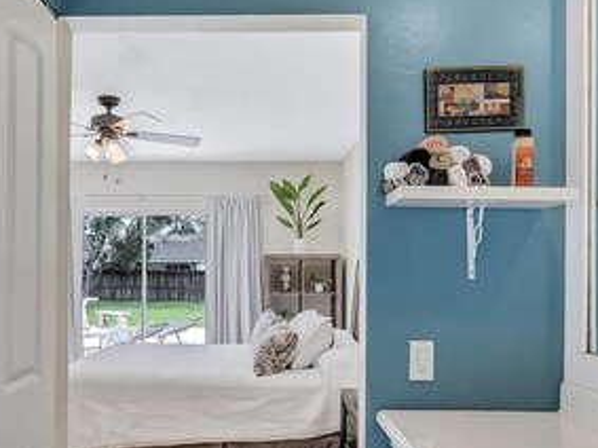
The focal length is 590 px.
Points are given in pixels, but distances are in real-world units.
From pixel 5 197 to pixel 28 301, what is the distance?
0.29 metres

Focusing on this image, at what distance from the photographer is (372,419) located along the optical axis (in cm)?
178

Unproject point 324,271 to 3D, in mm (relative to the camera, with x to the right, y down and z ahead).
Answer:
(231, 515, 6161)

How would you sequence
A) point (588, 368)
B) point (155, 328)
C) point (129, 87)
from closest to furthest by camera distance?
point (588, 368), point (129, 87), point (155, 328)

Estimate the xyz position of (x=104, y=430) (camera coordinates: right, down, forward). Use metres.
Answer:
(-1.16, 1.23, 3.30)

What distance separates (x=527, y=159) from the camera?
70.5 inches

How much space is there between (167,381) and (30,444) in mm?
1962

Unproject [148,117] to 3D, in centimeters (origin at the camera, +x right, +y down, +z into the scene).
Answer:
(-121, -83, 469)

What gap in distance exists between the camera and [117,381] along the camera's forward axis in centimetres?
337

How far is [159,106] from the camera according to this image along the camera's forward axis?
4505mm

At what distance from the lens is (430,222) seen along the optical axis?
1.86 meters

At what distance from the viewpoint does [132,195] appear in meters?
6.66

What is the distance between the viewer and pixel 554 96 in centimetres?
192

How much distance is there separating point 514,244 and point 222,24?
112 centimetres

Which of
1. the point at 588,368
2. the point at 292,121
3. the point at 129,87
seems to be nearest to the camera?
the point at 588,368

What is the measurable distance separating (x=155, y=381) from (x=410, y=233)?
7.01 ft

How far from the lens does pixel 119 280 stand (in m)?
6.78

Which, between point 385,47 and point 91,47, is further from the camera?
point 91,47

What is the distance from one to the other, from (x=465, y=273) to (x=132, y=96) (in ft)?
10.2

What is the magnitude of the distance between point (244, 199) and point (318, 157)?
3.09ft

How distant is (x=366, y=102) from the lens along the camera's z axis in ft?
6.11

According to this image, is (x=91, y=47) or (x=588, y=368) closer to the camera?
(x=588, y=368)

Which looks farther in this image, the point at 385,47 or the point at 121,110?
the point at 121,110
